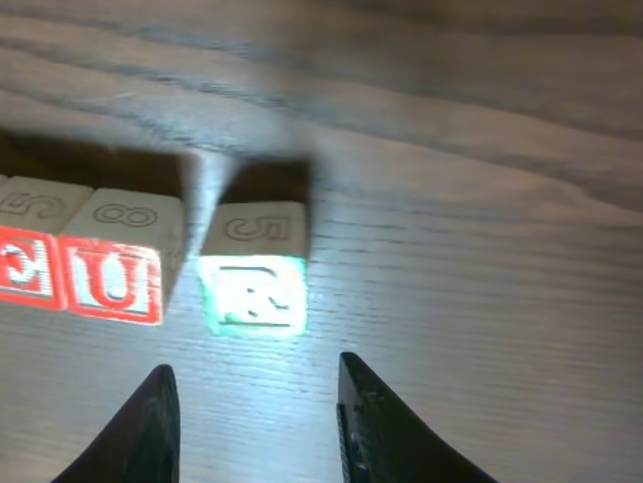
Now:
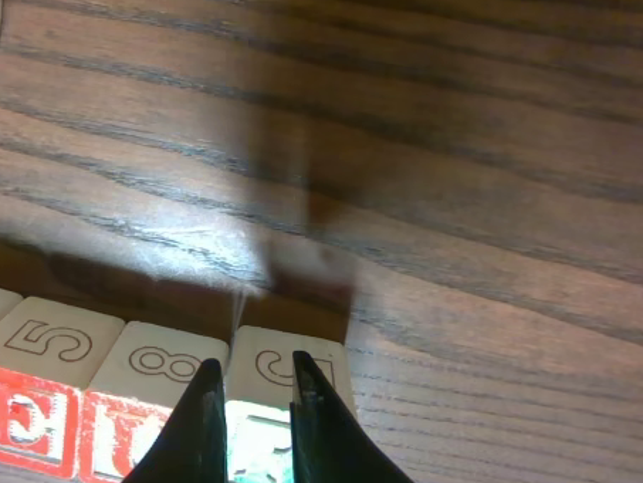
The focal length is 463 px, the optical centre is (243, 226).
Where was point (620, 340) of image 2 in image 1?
[508, 167]
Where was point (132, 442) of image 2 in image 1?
[102, 275]
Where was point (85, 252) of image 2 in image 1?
[47, 129]
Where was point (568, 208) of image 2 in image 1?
[456, 50]
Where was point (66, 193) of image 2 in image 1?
[19, 78]
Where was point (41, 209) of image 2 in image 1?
[2, 94]
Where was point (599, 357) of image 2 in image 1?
[491, 183]
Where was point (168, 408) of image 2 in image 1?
[125, 245]
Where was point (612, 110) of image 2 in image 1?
out of view
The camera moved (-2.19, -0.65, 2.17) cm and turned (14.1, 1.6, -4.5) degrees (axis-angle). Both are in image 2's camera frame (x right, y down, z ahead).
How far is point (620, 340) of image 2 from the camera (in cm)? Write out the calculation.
In image 1: (508, 167)
Lens distortion: small
Without the rotation = (508, 167) rotated by (-14.1, -1.6, 4.5) degrees = (492, 302)
Parallax in x = 492 − 620 = -128 px
Pixels from centre = 492 − 243 = 249 px
Depth = (focal length × move right − pixels from centre × move ahead) / parallax = (463 × (-2.19) − 249 × 2.17) / (-128) = (-1013.97 − 540.33) / (-128) = -1554.3 / (-128) = 12.1 cm
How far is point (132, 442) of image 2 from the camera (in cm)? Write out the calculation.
In image 1: (102, 275)
Lens distortion: small
Without the rotation = (102, 275) rotated by (-14.1, -1.6, 4.5) degrees = (71, 384)
Parallax in x = 71 − 132 = -61 px
Pixels from centre = 71 − 243 = -172 px
Depth = (focal length × move right − pixels from centre × move ahead) / parallax = (463 × (-2.19) − (-172) × 2.17) / (-61) = (-1013.97 − (-373.24)) / (-61) = -640.73 / (-61) = 10.5 cm
